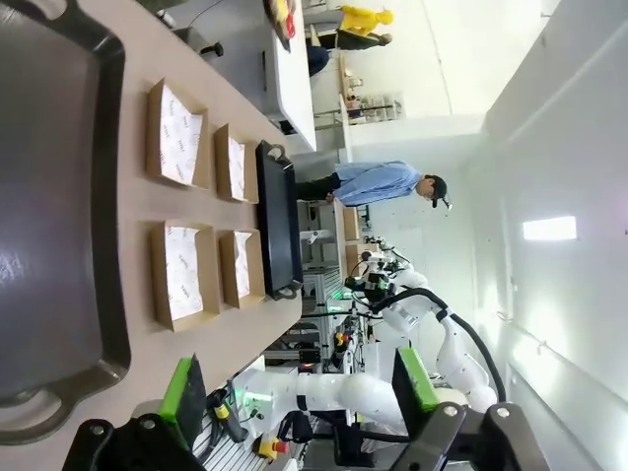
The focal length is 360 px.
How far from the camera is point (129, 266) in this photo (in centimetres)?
39.4

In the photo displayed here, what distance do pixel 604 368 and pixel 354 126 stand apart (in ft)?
12.705

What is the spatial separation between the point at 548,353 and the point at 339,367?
185.8 cm

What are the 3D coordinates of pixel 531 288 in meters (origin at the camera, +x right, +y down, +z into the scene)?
(2.118, 0.501, 3.012)

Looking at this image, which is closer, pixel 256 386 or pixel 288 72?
pixel 256 386

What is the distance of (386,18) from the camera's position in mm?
4326

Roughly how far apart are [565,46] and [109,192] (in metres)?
2.832

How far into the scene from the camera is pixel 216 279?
1.851 ft

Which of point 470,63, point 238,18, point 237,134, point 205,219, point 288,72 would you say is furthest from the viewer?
point 470,63

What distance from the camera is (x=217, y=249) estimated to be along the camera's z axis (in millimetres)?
619

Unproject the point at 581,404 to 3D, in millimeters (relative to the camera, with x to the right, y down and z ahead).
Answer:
(1961, 1216, 1876)

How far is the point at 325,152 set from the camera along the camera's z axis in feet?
14.018

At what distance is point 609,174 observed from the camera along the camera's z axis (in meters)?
1.673

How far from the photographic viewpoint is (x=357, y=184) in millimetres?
2800

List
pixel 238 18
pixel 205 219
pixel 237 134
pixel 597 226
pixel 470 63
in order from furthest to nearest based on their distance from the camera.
pixel 470 63, pixel 238 18, pixel 597 226, pixel 237 134, pixel 205 219

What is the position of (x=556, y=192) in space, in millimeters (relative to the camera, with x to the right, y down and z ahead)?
(1989, -360, 2458)

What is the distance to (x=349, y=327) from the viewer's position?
2801 millimetres

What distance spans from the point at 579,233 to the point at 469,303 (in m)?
2.415

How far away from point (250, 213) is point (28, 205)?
582 millimetres

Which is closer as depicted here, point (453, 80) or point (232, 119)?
point (232, 119)

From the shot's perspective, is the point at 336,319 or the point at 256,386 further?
the point at 336,319

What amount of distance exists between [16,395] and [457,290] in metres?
4.731

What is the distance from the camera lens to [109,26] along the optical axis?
364mm
